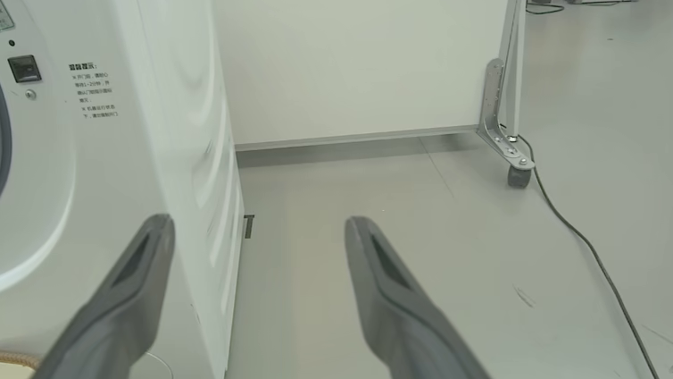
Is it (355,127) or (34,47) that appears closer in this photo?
(34,47)

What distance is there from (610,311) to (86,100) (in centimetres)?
77.1

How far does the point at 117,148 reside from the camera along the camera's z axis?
1.127ft

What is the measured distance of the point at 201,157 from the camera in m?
0.52

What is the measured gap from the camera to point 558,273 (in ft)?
2.65

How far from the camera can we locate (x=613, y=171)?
109.3 cm

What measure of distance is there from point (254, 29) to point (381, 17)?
0.827ft

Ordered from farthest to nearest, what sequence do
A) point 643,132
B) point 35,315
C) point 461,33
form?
1. point 643,132
2. point 461,33
3. point 35,315

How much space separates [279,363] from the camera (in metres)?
0.62

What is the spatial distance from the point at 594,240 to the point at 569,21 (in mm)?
1653

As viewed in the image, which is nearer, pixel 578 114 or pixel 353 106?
pixel 353 106

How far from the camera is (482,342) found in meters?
0.67

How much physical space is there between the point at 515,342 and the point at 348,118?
0.57 metres

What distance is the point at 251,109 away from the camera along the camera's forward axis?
3.232 feet

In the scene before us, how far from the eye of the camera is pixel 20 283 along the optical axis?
1.312ft

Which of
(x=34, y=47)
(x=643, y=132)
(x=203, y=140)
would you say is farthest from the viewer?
(x=643, y=132)

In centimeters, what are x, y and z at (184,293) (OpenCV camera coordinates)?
(-15.6, 10.5, 43.1)

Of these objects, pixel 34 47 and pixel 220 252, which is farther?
pixel 220 252

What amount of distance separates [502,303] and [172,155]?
0.57 m

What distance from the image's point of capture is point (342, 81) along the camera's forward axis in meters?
0.99

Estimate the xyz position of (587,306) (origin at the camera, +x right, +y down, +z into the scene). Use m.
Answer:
(0.373, 0.177, 0.744)

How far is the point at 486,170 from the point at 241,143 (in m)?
0.56

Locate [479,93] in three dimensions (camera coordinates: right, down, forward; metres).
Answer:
(0.303, -0.211, 1.069)
